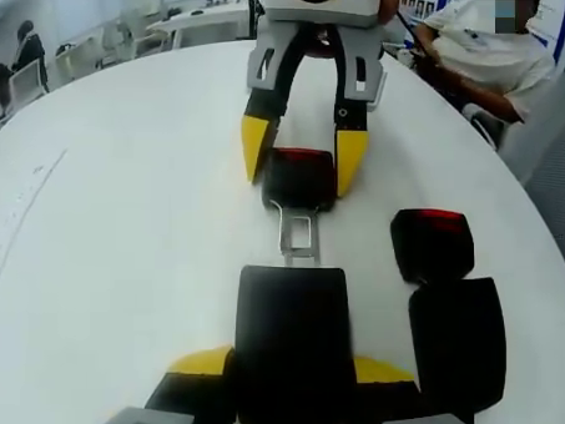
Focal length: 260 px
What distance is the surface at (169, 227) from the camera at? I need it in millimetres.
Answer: 172 mm.
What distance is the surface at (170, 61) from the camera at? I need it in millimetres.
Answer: 472 mm.
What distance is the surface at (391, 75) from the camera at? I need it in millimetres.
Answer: 423 mm.
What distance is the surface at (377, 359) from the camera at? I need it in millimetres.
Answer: 118 mm.
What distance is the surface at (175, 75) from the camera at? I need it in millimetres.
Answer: 396 mm.
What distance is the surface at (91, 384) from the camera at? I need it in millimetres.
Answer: 96 mm.
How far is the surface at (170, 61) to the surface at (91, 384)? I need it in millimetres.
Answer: 584 mm.
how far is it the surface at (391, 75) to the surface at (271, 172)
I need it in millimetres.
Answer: 398 mm.
